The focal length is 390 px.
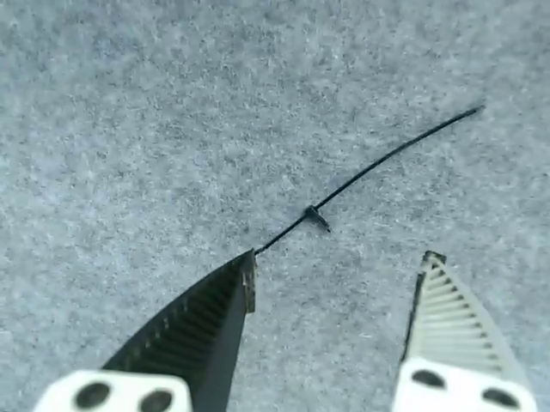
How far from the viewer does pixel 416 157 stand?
15.0 cm

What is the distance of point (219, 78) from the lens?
6.11 inches

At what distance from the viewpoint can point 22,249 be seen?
199 millimetres

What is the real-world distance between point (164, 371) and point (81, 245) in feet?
0.43

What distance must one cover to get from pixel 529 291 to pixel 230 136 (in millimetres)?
136

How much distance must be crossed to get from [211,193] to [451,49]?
0.11 meters

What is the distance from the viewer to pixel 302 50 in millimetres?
146

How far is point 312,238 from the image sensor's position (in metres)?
0.17

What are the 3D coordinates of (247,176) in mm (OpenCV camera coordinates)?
(-11, -12, 165)

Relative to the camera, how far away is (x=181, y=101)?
16.1cm

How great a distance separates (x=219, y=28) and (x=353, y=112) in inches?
2.39

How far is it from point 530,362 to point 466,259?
0.06m

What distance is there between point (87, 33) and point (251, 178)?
9.0cm

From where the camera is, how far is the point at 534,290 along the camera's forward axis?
0.511 feet

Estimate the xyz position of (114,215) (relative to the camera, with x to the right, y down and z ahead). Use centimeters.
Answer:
(-7.5, 0.5, 18.3)

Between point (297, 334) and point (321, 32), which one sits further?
point (297, 334)

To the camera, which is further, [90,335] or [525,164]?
[90,335]

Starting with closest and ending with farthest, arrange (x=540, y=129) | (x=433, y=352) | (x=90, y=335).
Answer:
(x=433, y=352) < (x=540, y=129) < (x=90, y=335)

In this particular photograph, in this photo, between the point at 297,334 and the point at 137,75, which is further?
the point at 297,334

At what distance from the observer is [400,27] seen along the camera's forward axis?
0.452 feet

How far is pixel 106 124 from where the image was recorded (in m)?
0.17

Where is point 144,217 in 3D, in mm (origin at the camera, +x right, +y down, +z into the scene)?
(-60, 6, 180)

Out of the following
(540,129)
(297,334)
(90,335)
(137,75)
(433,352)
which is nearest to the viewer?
(433,352)
